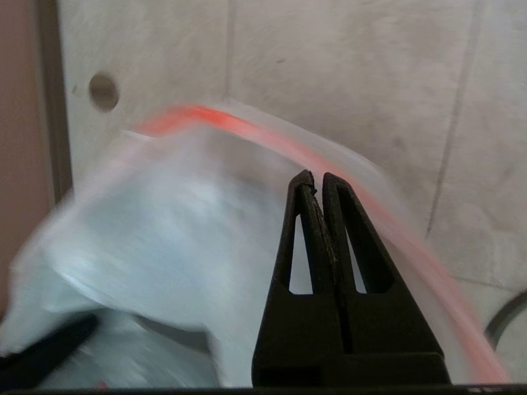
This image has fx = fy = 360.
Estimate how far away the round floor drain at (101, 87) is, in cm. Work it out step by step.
Physical span ≈ 6.2 cm
Endpoints: (97, 74), (109, 111)
Span in the image = √((109 − 97)² + (111 − 74)²) = 39 px
Depth = focal length × physical span ÷ span in the image = 360 × 6.2 ÷ 39 = 57.2 cm
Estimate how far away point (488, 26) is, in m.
0.398
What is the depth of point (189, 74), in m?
0.528
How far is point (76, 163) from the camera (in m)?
0.635
